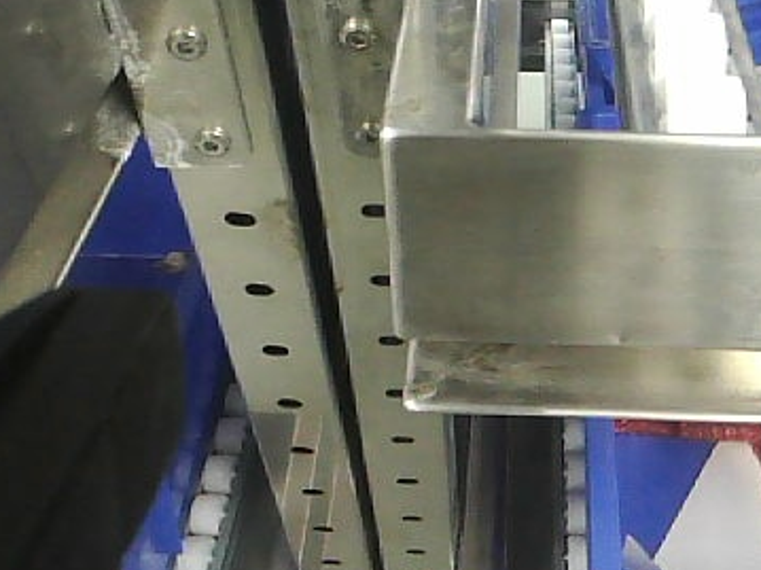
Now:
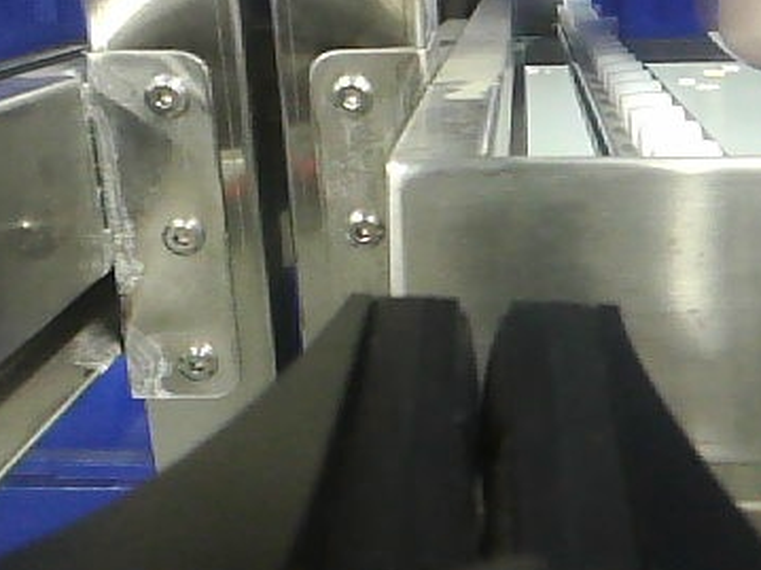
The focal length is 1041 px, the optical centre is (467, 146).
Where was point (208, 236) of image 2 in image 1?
[209, 41]
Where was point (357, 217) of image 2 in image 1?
[351, 26]
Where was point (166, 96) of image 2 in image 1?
out of view
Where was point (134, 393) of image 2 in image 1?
[155, 163]
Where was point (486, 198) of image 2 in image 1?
[477, 162]
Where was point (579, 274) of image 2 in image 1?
[560, 220]
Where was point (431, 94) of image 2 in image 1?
out of view
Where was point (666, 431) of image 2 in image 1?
on the gripper
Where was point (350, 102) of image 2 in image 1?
out of view
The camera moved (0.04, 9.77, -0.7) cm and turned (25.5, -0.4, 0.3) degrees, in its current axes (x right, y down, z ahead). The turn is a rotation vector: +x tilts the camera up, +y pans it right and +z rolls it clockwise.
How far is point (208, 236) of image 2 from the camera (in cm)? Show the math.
Match in image 1: (209, 41)
Lens distortion: small
Corrected for the turn = (209, 41) rotated by (-25.5, 0.4, -0.3) degrees = (203, 521)
Parallax in y = 521 - 236 = 285 px
Pixels from centre = 521 - 146 = 375 px
Depth = (focal length * move down - pixels from centre * move ahead) / parallax = (1041 * 9.77 - 375 * (-0.7)) / 285 = (10170.57 - (-262.5)) / 285 = 10433.07 / 285 = 36.6 cm
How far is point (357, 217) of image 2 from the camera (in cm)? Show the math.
Match in image 1: (351, 26)
Lens distortion: small
Corrected for the turn = (351, 26) rotated by (-25.5, 0.4, -0.3) degrees = (353, 503)
Parallax in y = 503 - 217 = 286 px
Pixels from centre = 503 - 146 = 357 px
Depth = (focal length * move down - pixels from centre * move ahead) / parallax = (1041 * 9.77 - 357 * (-0.7)) / 286 = (10170.57 - (-249.9)) / 286 = 10420.47 / 286 = 36.4 cm
